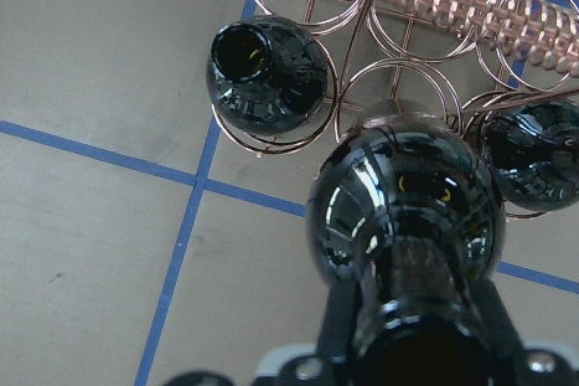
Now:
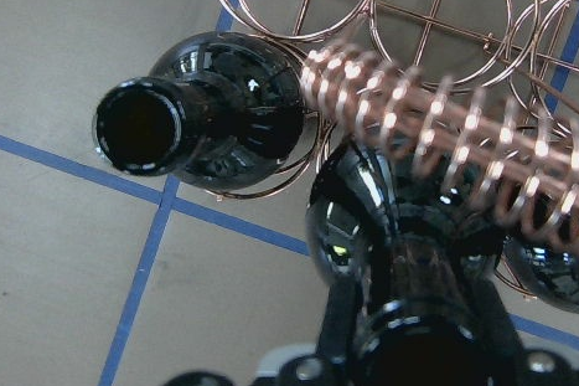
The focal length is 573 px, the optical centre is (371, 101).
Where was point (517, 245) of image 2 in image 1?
[495, 165]
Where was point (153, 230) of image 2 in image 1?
[188, 208]
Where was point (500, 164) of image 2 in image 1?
[473, 9]
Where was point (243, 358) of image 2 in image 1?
[270, 318]
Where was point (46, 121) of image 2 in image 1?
[93, 120]
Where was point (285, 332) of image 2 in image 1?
[307, 290]
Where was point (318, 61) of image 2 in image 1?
out of view
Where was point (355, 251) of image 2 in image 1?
moved
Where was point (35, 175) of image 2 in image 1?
[84, 168]
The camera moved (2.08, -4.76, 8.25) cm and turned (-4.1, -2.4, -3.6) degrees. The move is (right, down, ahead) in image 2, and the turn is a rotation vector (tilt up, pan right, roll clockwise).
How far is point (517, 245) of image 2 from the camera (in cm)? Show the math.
Match in image 1: (495, 165)
Lens distortion: small
Corrected for the turn = (495, 165) rotated by (4.1, 2.4, 3.6) degrees = (517, 133)
Parallax in y = 133 - 245 = -112 px
Pixels from centre = 133 - 101 = 32 px
Depth = (focal length × move down - pixels from centre × move ahead) / parallax = (573 × (-4.76) - 32 × 8.25) / (-112) = (-2727.48 - 264) / (-112) = -2991.48 / (-112) = 26.7 cm
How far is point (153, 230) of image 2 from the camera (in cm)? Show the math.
Match in image 1: (188, 208)
Lens distortion: small
Corrected for the turn = (188, 208) rotated by (4.1, 2.4, 3.6) degrees = (211, 154)
Parallax in y = 154 - 230 = -76 px
Pixels from centre = 154 - 101 = 53 px
Depth = (focal length × move down - pixels from centre × move ahead) / parallax = (573 × (-4.76) - 53 × 8.25) / (-76) = (-2727.48 - 437.25) / (-76) = -3164.73 / (-76) = 41.6 cm
